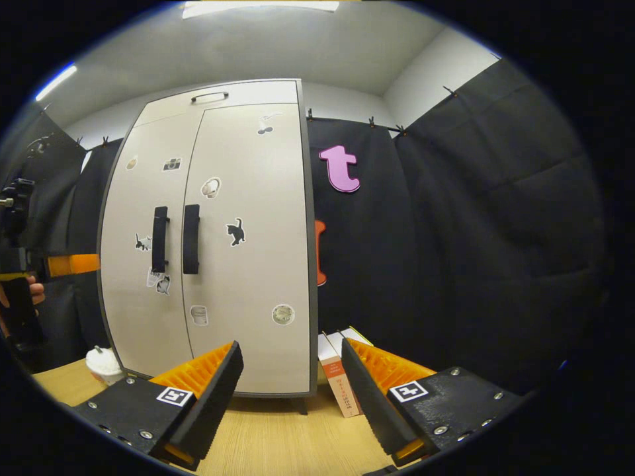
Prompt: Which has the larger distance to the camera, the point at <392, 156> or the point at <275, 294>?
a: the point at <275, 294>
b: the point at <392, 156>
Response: b

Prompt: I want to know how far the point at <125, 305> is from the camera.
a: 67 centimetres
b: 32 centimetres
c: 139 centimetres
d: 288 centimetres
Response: b

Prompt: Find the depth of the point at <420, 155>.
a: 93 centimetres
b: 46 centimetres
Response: a

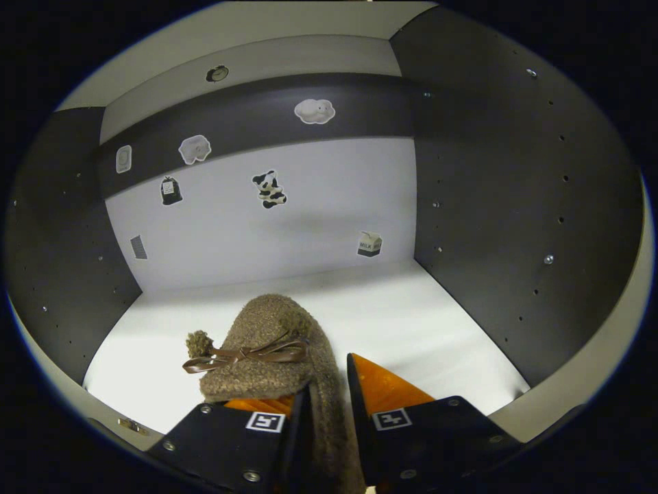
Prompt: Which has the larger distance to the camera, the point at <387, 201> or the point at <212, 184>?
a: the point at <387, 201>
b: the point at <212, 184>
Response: a

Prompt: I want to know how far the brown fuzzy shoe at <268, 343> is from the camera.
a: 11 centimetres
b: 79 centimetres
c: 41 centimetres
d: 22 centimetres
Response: a

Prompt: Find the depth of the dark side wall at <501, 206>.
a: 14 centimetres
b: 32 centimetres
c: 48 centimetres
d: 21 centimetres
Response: a

